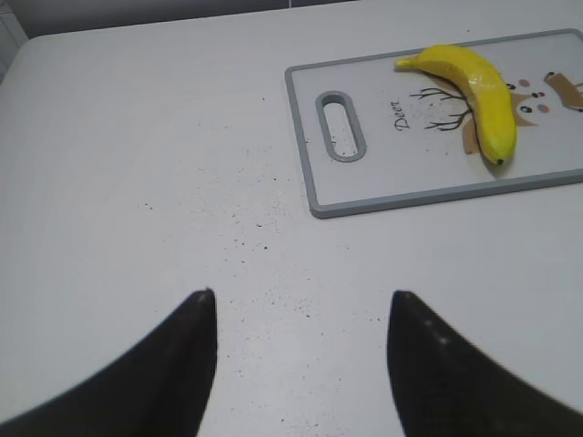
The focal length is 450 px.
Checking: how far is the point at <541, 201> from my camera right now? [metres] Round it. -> 0.41 m
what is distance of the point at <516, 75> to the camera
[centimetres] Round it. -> 50 cm
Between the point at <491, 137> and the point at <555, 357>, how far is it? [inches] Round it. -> 8 in
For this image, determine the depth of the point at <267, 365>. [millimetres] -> 330 mm
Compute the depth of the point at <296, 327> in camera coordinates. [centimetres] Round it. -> 35 cm
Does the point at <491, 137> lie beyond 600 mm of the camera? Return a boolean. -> False
